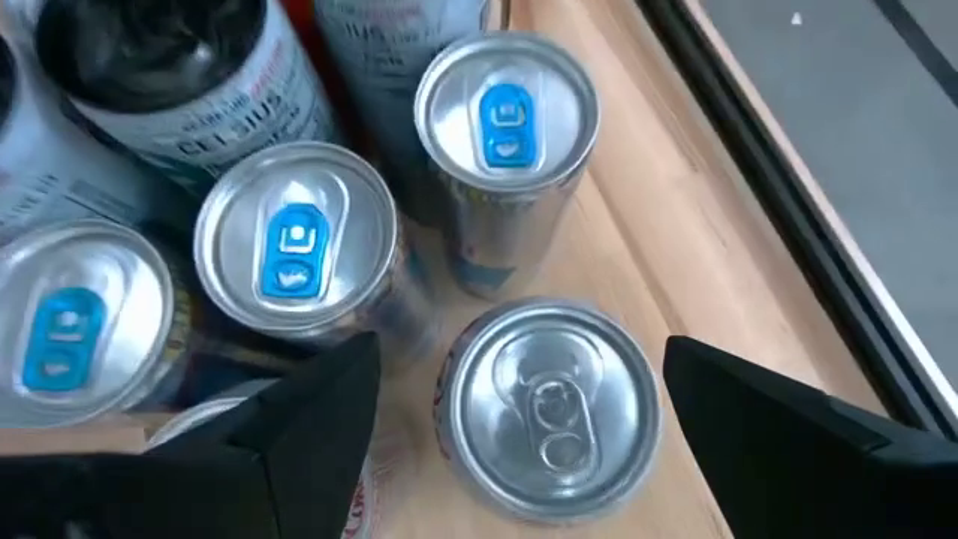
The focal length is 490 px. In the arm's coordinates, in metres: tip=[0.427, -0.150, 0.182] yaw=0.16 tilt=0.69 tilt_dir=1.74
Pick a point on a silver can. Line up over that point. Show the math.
Silver can: pixel (550, 397)
Where the gripper would land: (529, 362)
Offset right in the picture ≈ 0.006 m
Offset up in the picture ≈ -0.009 m
Picture right, in the arm's axes = (cos(yaw), sin(yaw)) = (cos(0.16), sin(0.16)) = (0.987, 0.159)
Picture up, in the arm's axes = (-sin(yaw), cos(yaw)) = (-0.159, 0.987)
Move = offset right × picture right + offset up × picture up = 0.006 × (0.987, 0.159) + (-0.009) × (-0.159, 0.987) = (0.007, -0.008) m
Target = tip + move = (0.427, -0.150) + (0.007, -0.008) = (0.434, -0.158) m
Length of the move = √(0.007² + (-0.008)²) = 0.011 m
Already lined up (within 0.02 m)? 0.011 < 0.02, so yes
